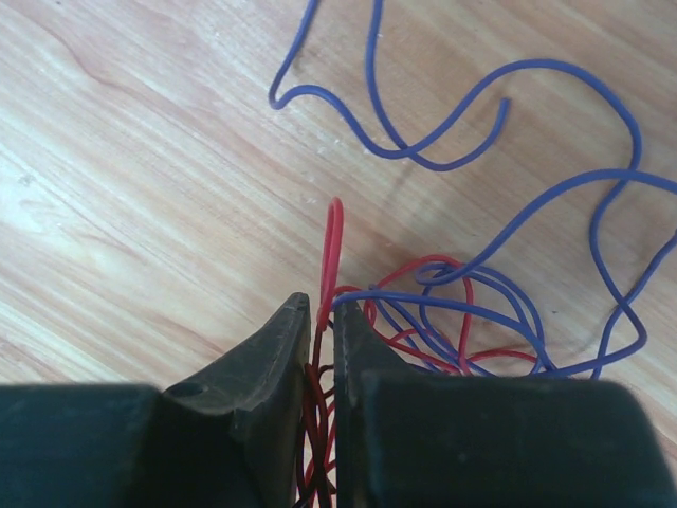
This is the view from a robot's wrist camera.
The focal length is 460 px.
(1) Camera distance of the point at (567, 116)?
Solution: 0.110 m
(2) how far between the point at (88, 223) and the point at (390, 355)
Solution: 0.142 m
(3) Camera-wise, the point at (158, 114) or the point at (390, 355), which is closer?
Solution: the point at (390, 355)
(4) Which is the closer of the two, the point at (262, 174) or the point at (88, 223)?
Solution: the point at (262, 174)
